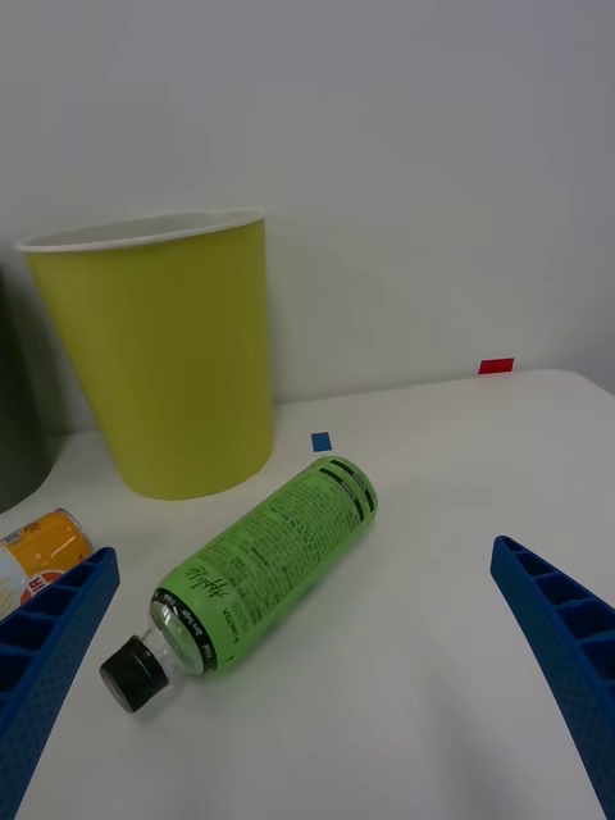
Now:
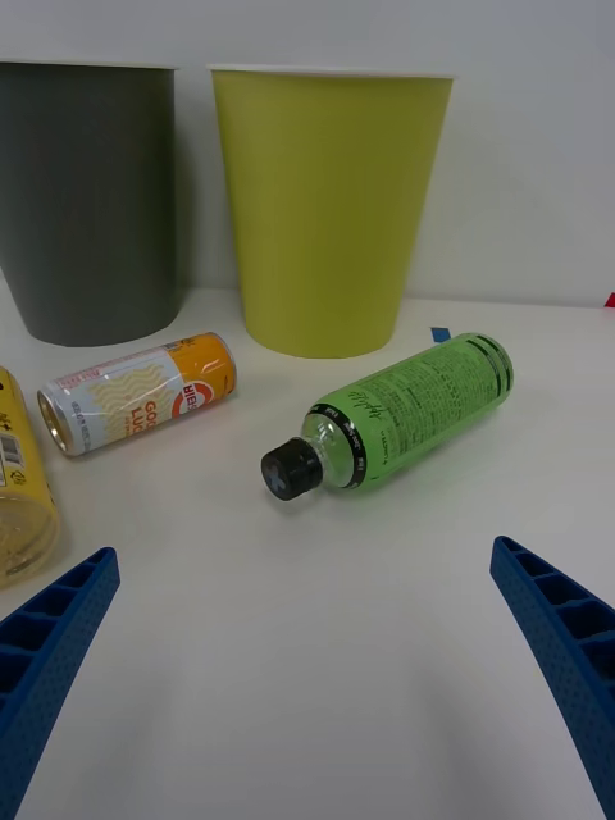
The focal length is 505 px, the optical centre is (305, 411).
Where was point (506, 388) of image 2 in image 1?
[370, 510]
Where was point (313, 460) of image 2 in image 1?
[151, 663]
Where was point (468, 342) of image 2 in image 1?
[321, 472]
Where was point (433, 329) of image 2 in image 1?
[313, 436]
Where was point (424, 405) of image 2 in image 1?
[273, 562]
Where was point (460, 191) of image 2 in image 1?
[313, 298]
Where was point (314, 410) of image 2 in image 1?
[155, 596]
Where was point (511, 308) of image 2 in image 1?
[391, 394]
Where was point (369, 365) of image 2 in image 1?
[246, 495]
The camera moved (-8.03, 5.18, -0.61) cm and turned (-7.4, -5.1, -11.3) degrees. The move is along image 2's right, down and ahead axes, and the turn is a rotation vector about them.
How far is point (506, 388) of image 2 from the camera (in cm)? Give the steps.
Same point in image 1: (370, 510)
Lens distortion: small
Without the rotation = (370, 510) rotated by (7.4, 5.1, 11.3) degrees = (400, 460)
Shift in x = 400 − 506 = -106 px
Pixels from centre = 400 − 305 = 95 px
Depth = (focal length × move right − pixels from centre × move ahead) ÷ shift = (505 × (-8.03) − 95 × (-0.61)) ÷ (-106) = (-4055.15 − (-57.95)) ÷ (-106) = -3997.2 ÷ (-106) = 37.7 cm
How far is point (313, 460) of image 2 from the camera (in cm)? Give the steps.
Same point in image 1: (151, 663)
Lens distortion: small
Without the rotation = (151, 663) rotated by (7.4, 5.1, 11.3) degrees = (168, 554)
Shift in x = 168 − 313 = -145 px
Pixels from centre = 168 − 305 = -137 px
Depth = (focal length × move right − pixels from centre × move ahead) ÷ shift = (505 × (-8.03) − (-137) × (-0.61)) ÷ (-145) = (-4055.15 − 83.57) ÷ (-145) = -4138.72 ÷ (-145) = 28.5 cm
